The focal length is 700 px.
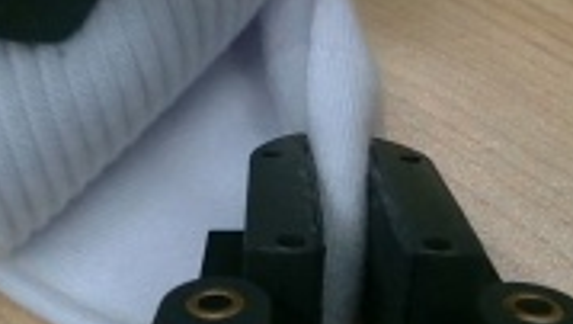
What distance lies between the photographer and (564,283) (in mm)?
111

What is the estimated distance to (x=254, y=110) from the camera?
4.69 inches

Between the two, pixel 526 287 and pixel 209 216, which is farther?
pixel 209 216

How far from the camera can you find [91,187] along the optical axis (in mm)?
111

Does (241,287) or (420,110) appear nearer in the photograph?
(241,287)

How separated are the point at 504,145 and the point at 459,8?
0.032m

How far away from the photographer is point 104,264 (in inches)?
4.00

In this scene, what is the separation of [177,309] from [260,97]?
0.193 feet

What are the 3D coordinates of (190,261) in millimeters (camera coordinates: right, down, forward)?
(-14, 15, 101)

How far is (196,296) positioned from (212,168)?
44 mm

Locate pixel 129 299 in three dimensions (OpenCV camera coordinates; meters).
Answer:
(-0.022, 0.020, 0.099)

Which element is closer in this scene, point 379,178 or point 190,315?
point 190,315

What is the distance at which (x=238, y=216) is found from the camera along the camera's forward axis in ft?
0.350

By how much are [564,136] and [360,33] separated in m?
0.041

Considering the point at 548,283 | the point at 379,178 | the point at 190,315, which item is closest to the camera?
the point at 190,315

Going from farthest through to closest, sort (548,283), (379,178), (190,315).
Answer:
(548,283) → (379,178) → (190,315)

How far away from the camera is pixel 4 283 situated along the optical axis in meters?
0.111

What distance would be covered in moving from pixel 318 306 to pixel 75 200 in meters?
0.050

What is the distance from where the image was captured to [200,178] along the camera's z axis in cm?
11.1

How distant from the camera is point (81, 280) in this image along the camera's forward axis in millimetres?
100

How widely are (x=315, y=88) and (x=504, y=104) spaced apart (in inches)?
1.62

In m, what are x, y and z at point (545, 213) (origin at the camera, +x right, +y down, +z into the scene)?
(0.043, 0.009, 0.117)

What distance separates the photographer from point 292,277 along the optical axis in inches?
2.93
